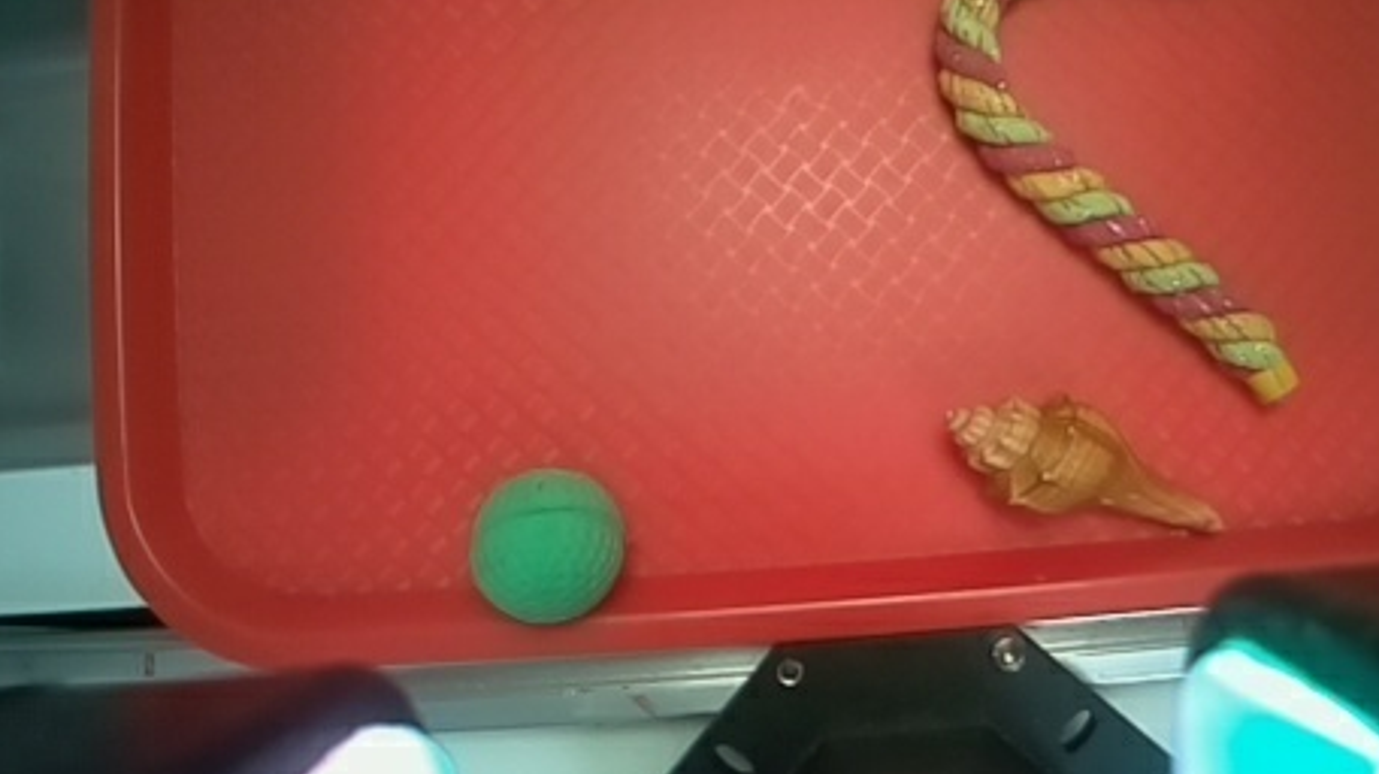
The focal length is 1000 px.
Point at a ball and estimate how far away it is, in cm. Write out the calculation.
Pixel: (548, 545)
Opposite edges: (470, 547), (624, 547)
Size in pixels = 624 - 470 = 154 px
True size: about 3.7 cm
Distance = focal length * true size / size in pixels = 1000 * 3.7 / 154 = 24.0 cm
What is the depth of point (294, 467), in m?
0.270
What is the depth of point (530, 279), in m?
0.274
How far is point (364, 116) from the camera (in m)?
0.275
